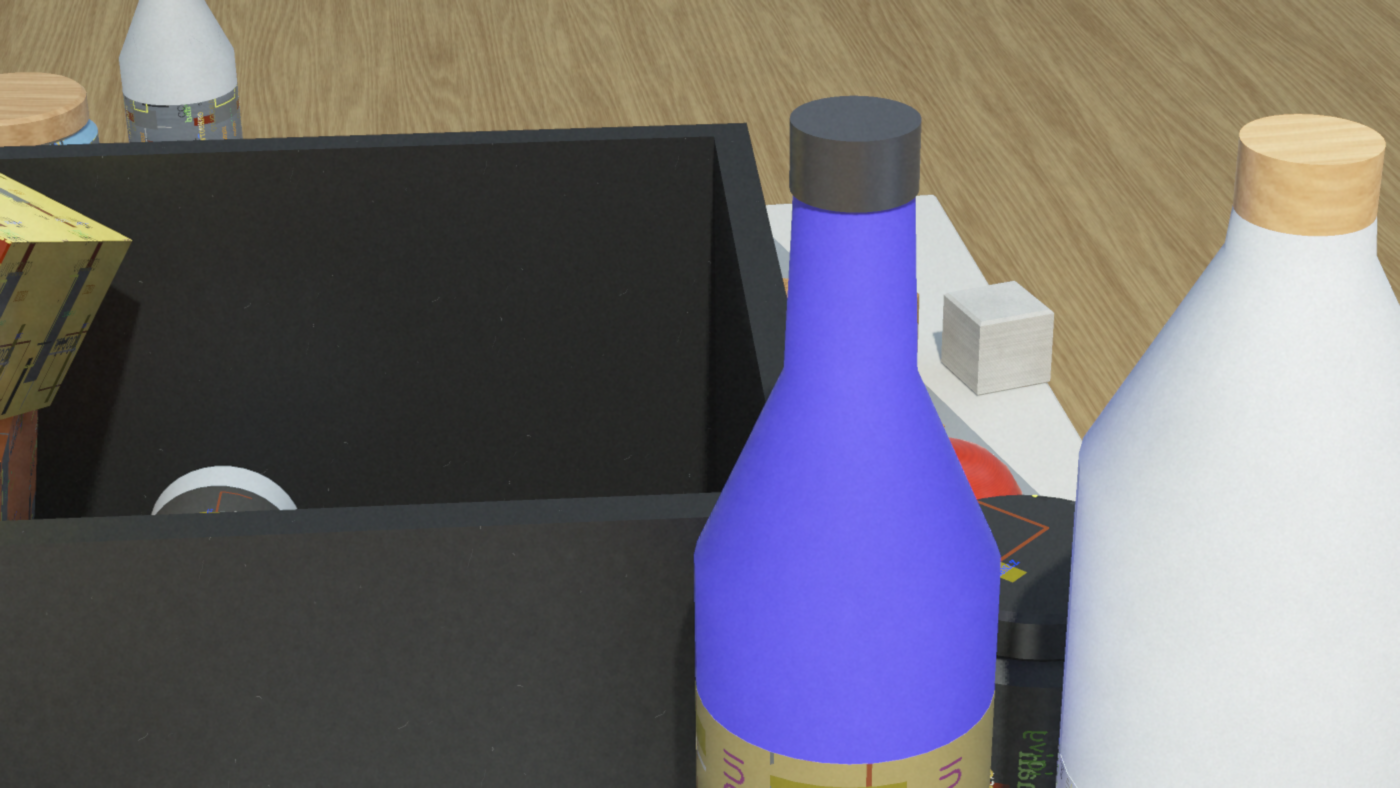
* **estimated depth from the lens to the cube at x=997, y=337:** 109.2 centimetres
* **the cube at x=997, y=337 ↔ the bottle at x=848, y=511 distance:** 52.7 centimetres
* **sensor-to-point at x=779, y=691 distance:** 59.0 centimetres
